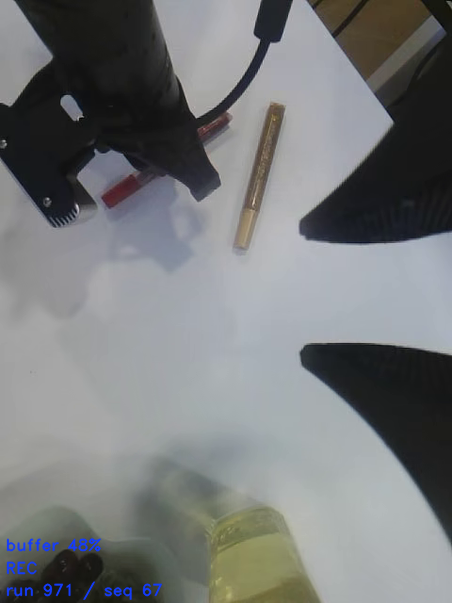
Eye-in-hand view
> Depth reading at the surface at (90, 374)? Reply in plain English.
Roughly 14.8 inches from the viewpoint.
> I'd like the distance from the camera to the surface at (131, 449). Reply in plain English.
Depth: 14.5 inches.
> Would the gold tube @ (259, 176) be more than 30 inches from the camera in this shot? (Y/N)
N.
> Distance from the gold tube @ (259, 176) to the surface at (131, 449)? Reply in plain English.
Approximately 9.6 inches.
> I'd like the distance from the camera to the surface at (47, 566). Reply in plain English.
About 13.3 inches from the camera.
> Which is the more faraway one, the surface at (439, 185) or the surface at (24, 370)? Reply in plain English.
My answer is the surface at (24, 370).
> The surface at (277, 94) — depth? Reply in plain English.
Around 15.9 inches.
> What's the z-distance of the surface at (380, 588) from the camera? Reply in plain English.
It's roughly 13.9 inches from the lens.
